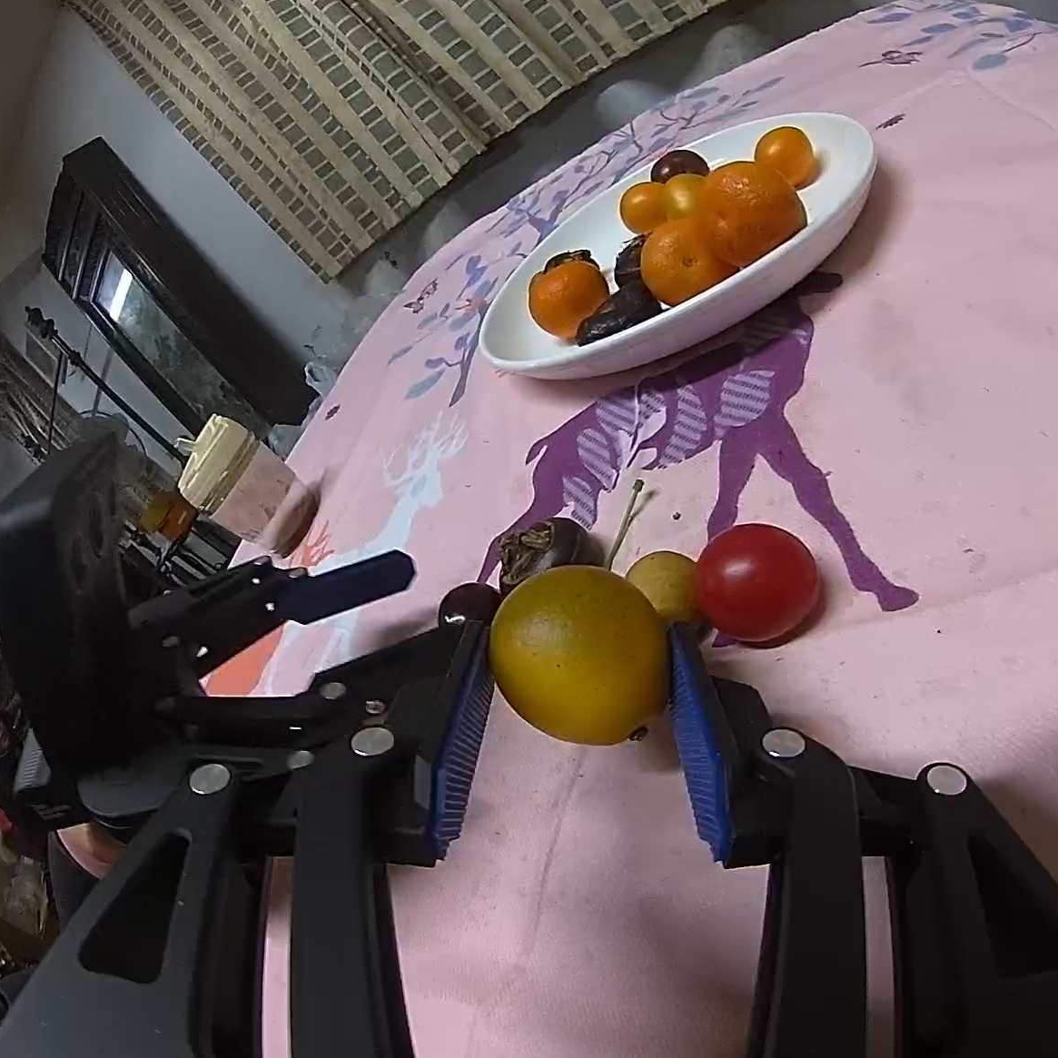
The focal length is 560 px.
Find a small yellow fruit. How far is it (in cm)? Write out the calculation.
Position in the image: (578, 646)
Edge pixels: (489, 655), (667, 655)
Size in pixels = 667 - 489 = 178 px
Physical size ~ 3.7 cm
Depth = focal length * physical size / size in pixels = 560 * 3.7 / 178 = 11.6 cm
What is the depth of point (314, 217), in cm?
121.3
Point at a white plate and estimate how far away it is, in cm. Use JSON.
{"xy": [513, 342], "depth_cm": 32.7}
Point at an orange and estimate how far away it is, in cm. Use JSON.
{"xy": [750, 211], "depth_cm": 18.0}
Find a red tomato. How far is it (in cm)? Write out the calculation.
Position in the image: (760, 584)
Edge pixels: (713, 625), (798, 540)
Size in pixels = sqrt((798 - 713)**2 + (625 - 540)**2) = 120 px
Physical size ~ 2.9 cm
Depth = focal length * physical size / size in pixels = 560 * 2.9 / 120 = 13.5 cm
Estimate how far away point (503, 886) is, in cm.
13.1
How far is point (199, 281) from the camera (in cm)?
134.5
